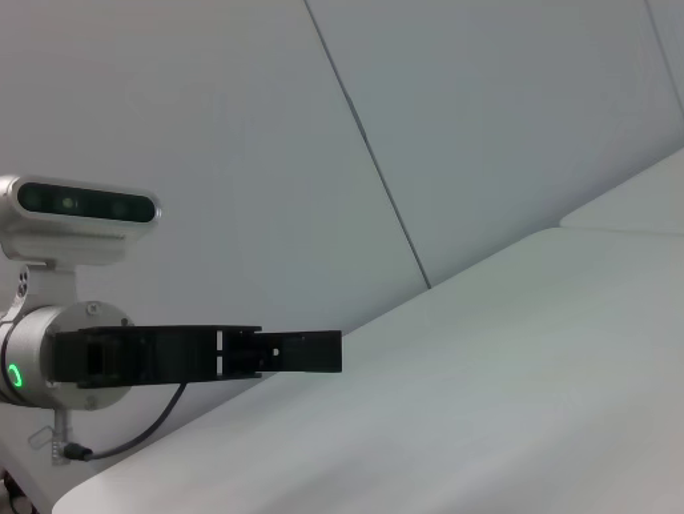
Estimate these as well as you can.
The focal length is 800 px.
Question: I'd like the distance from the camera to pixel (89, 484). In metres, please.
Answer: 0.815 metres

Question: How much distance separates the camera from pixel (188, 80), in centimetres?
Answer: 84.9 centimetres

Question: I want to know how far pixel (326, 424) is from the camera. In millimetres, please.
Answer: 686 millimetres

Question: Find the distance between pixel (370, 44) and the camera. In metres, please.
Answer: 0.896 metres

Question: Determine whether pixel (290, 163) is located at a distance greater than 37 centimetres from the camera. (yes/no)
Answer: yes

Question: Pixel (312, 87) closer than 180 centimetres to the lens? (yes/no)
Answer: yes

